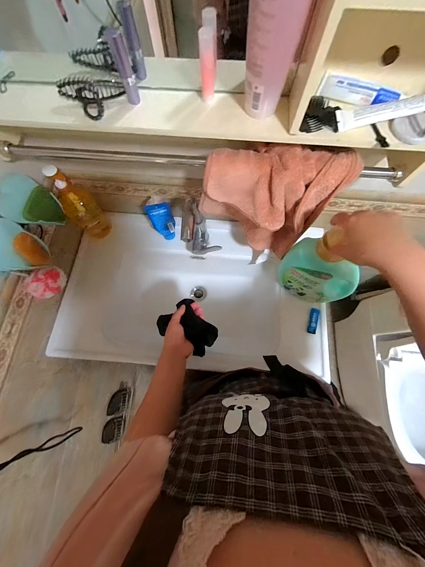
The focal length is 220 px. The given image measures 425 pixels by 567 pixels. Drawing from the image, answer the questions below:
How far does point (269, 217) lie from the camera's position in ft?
1.472

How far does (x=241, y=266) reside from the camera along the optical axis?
2.592 ft

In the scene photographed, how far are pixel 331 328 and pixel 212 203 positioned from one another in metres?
1.284

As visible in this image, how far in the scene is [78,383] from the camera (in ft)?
2.670

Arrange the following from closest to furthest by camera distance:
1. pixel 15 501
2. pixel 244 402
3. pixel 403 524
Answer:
1. pixel 403 524
2. pixel 244 402
3. pixel 15 501

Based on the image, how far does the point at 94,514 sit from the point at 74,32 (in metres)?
1.026

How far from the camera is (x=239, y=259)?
784mm

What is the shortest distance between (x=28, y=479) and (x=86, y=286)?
560 mm

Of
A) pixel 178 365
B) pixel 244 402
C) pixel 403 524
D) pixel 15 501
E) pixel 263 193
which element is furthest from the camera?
pixel 15 501

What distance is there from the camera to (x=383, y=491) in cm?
19.4

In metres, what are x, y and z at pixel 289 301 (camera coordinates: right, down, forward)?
(0.235, 0.055, 0.671)

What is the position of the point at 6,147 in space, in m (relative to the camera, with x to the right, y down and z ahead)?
(-0.400, -0.264, 0.429)

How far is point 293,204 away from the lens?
0.443 m

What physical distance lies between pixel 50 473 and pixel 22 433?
0.780 feet

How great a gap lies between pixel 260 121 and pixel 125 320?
64.6 centimetres

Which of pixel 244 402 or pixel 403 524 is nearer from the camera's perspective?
pixel 403 524

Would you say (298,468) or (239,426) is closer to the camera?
(298,468)

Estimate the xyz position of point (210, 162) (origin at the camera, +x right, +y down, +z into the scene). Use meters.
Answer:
(-0.004, -0.220, 0.400)

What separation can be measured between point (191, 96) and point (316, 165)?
24.2 centimetres

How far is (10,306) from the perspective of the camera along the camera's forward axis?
512 mm

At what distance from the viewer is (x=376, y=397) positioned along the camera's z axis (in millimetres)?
1052

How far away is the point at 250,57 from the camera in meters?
0.280

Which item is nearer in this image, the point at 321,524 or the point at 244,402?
the point at 321,524
